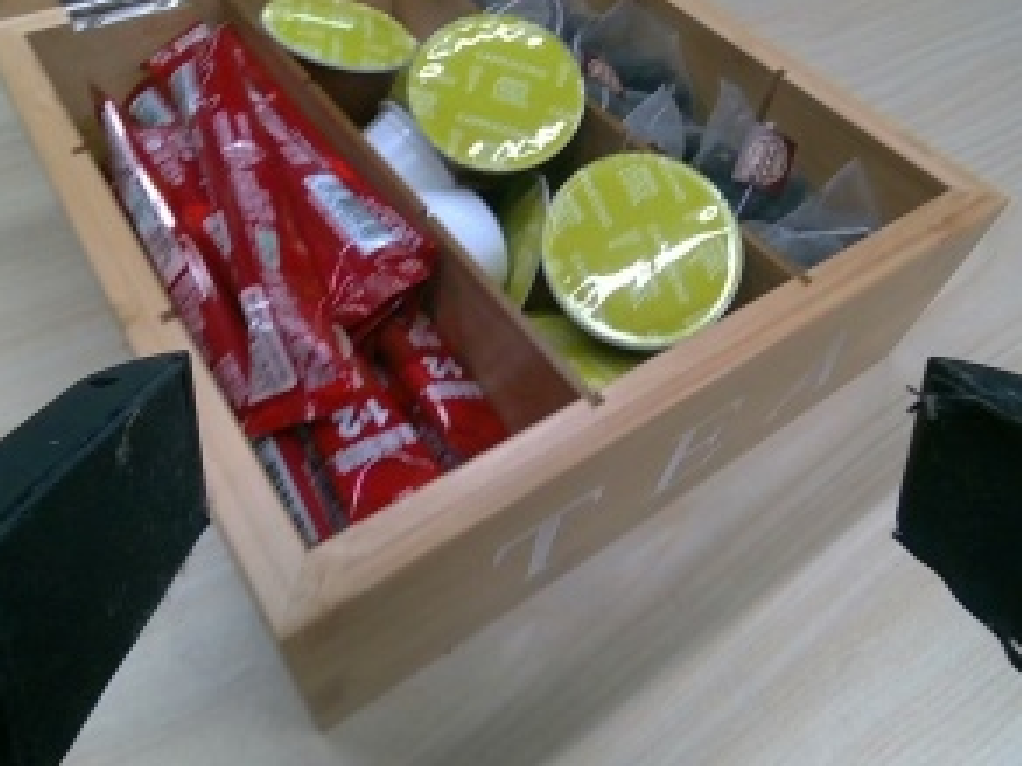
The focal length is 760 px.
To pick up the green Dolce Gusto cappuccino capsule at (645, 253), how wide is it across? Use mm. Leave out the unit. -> 52
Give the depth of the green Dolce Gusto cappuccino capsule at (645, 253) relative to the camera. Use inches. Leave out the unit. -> 7.8
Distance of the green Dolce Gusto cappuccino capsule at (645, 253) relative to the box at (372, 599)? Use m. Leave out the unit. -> 0.111
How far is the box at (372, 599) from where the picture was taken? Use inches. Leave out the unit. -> 5.7
